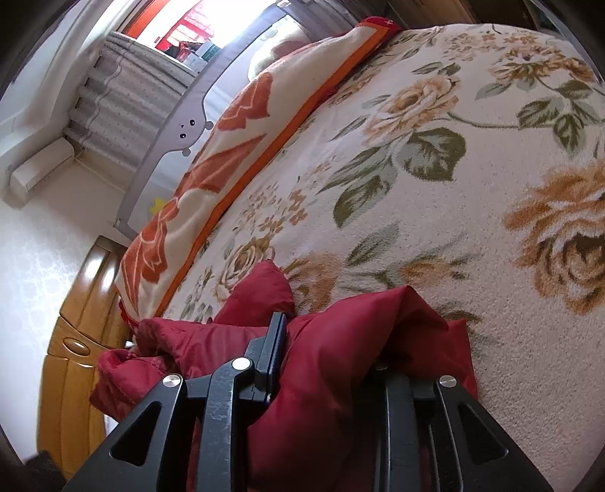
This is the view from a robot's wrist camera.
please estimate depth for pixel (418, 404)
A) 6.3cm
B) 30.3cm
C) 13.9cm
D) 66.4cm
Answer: A
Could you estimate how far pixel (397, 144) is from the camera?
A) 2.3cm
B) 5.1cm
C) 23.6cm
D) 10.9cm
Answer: C
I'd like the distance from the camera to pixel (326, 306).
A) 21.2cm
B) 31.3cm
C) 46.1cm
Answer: A
